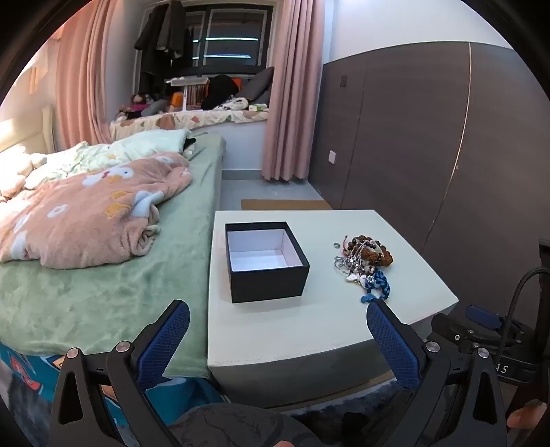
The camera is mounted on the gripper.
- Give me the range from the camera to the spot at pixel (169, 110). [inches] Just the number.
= 59
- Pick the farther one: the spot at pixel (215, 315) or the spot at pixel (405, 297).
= spot at pixel (405, 297)
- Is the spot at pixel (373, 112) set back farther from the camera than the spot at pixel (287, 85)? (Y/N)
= N
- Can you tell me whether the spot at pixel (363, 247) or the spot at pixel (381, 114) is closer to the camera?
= spot at pixel (363, 247)
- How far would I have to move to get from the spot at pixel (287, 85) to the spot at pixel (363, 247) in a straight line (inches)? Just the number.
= 62
